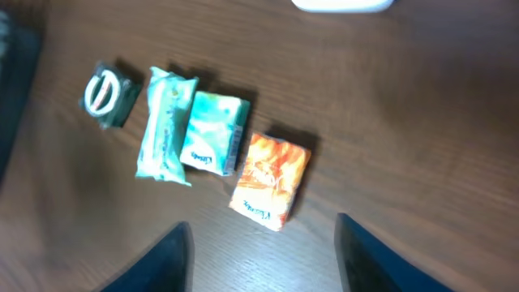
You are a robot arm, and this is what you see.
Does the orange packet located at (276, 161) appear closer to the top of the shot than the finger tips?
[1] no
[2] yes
[2]
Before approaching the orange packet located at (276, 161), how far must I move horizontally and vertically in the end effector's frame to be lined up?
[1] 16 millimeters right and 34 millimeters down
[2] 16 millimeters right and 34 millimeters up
[1]
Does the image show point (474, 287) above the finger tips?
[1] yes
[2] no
[2]
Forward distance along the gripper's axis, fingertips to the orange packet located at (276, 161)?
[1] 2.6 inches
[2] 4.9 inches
[2]
